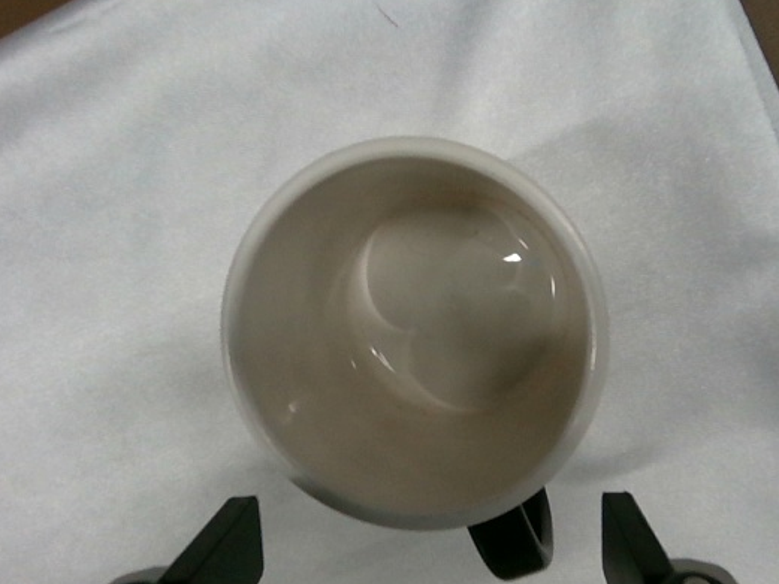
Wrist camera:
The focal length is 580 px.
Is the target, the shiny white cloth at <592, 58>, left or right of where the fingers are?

right

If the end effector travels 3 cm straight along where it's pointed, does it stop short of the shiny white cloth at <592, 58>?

yes

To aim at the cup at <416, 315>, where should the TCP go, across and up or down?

1.0 cm to the left, 4.4 cm up

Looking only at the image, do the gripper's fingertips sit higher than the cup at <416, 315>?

no

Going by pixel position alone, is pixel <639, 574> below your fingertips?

yes

